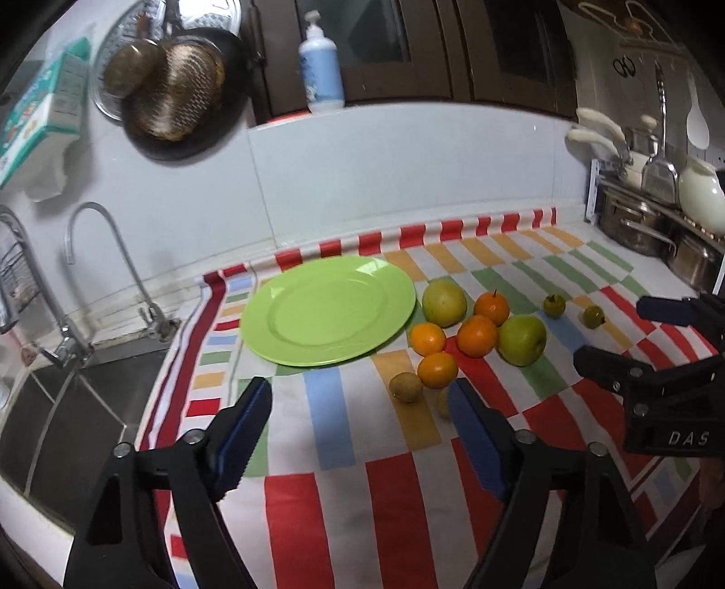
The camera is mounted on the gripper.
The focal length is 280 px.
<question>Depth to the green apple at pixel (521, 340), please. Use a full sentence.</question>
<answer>In camera coordinates, the green apple at pixel (521, 340) has a depth of 0.214 m.</answer>
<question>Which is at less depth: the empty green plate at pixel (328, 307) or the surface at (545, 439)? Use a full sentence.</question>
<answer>Between the empty green plate at pixel (328, 307) and the surface at (545, 439), the one that comes first in depth is the surface at (545, 439).</answer>
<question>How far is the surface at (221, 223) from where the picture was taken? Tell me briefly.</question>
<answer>The depth at the surface at (221, 223) is 0.405 m.</answer>
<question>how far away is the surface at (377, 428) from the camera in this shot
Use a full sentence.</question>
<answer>Relative to the camera, the surface at (377, 428) sits at a depth of 0.210 m.</answer>
